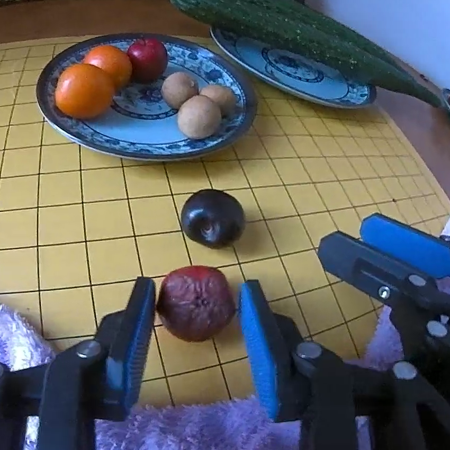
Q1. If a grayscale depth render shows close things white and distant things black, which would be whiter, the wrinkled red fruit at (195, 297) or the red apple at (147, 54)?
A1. the wrinkled red fruit

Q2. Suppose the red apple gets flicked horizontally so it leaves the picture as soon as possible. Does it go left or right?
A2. left

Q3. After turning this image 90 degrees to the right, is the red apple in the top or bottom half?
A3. top

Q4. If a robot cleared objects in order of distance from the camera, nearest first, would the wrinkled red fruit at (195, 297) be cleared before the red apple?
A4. yes

